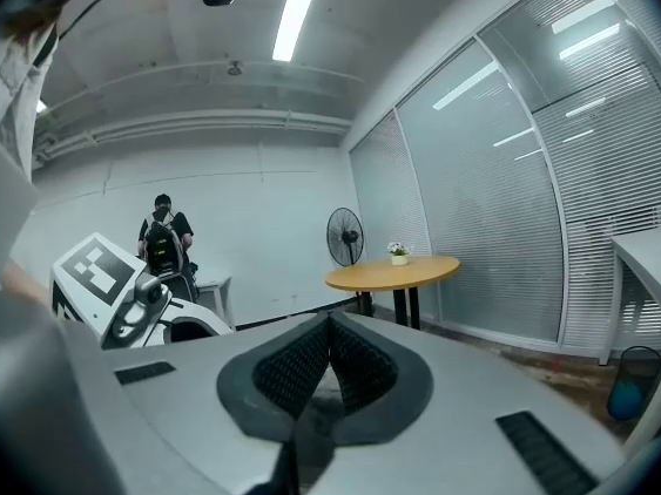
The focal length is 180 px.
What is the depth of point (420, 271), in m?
1.004
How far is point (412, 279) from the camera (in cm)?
87.3
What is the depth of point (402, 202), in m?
1.890
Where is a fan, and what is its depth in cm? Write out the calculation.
Location: (343, 229)
Edges: (326, 236), (363, 236)
Apparent span = 363 − 326 = 37 px
Actual span ≈ 49.9 cm
Depth = focal length × actual span ÷ apparent span = 180 × 49.9 ÷ 37 = 242.8 cm
